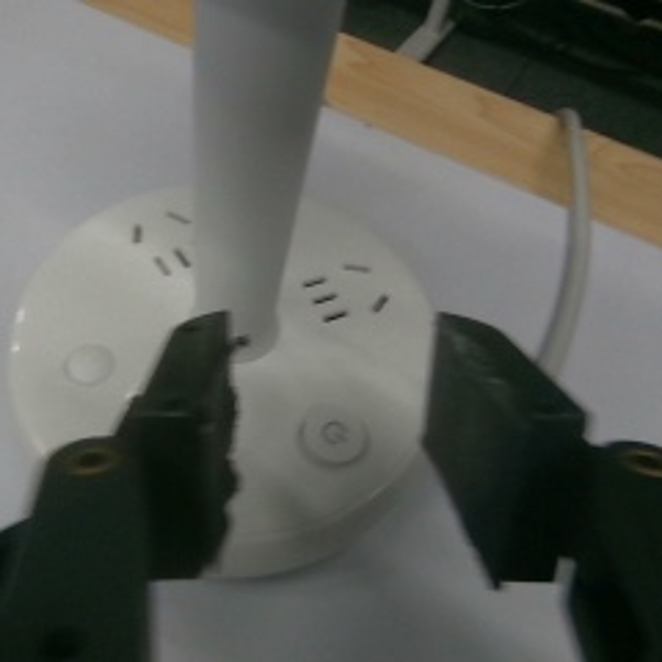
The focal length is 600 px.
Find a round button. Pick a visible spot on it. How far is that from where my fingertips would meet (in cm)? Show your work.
Where the fingertips would meet: at (319, 376), depth ≈ 11.2 cm
Round button: at (335, 437), depth ≈ 14.4 cm
Ahead = object depth − fingertip depth = 14.4 − 11.2 = 3.2 cm
Right of the fingertips ≈ 0.6 cm
Down from the fingertips ≈ 1.7 cm
Total distance = √(ahead² + right² + down²) = √(3.2² + 0.6² + 1.7²) = 3.7 cm
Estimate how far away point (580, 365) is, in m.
0.20
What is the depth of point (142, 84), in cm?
26.5
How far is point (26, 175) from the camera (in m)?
0.23
